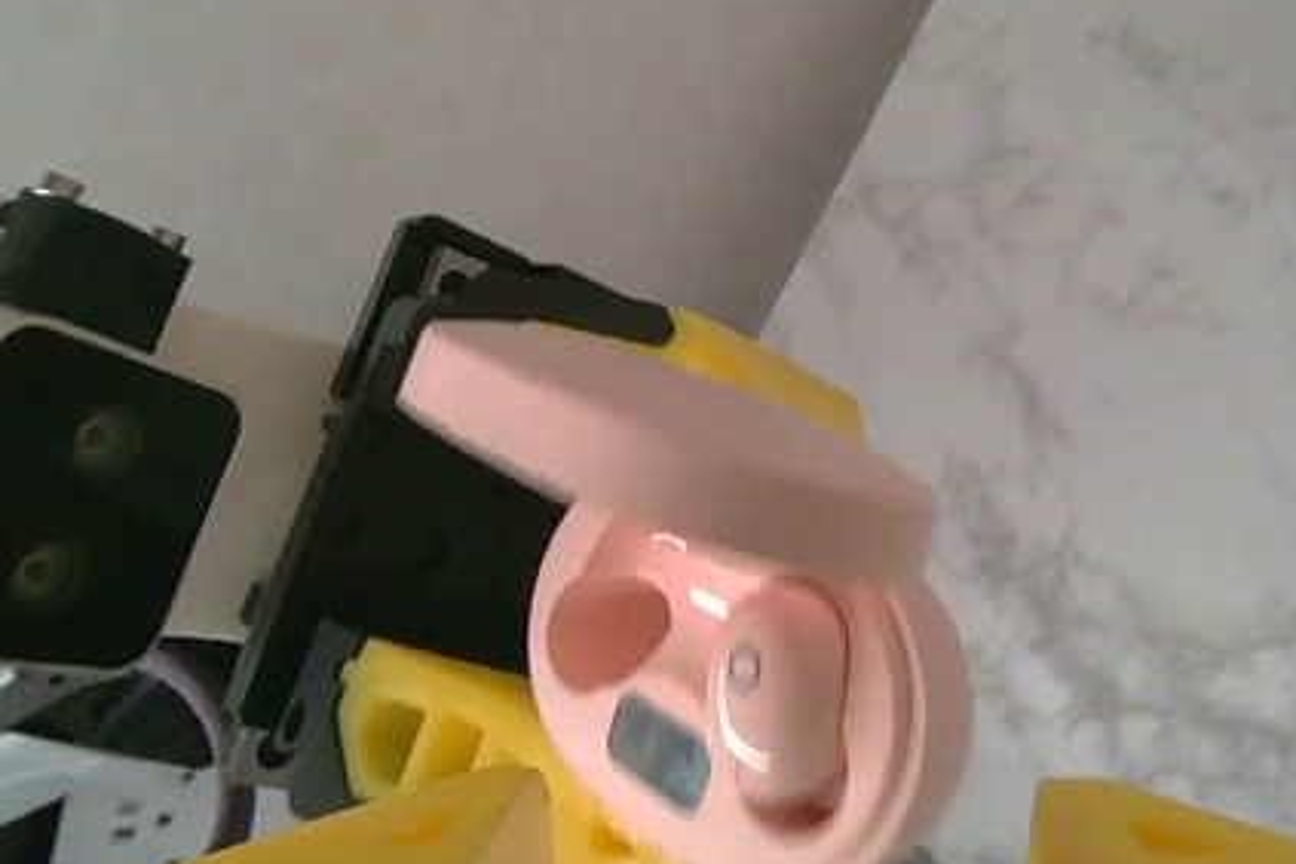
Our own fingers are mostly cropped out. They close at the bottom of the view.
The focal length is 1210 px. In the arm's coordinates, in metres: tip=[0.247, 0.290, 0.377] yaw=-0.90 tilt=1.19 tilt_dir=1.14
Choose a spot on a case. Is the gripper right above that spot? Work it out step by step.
Case: at (770, 706)
Where the gripper would land: right of the picture
Gap right in the picture ≈ -0.017 m
Gap up in the picture ≈ 0.014 m
Picture right, in the arm's axes = (cos(yaw), sin(yaw)) = (cos(-0.90), sin(-0.90)) = (0.622, -0.783)
Picture up, in the arm's axes = (-sin(yaw), cos(yaw)) = (0.783, 0.622)
Move = gap right · picture right + gap up · picture up = -0.017 · (0.622, -0.783) + 0.014 · (0.783, 0.622) = (0.000, 0.022) m
New position = tip + move = (0.247, 0.290) + (0.000, 0.022) = (0.247, 0.312) m
Distance to move = √(0.000² + 0.022²) = 0.022 m
Lined up (within 0.02 m)? 0.022 ≥ 0.02, so no
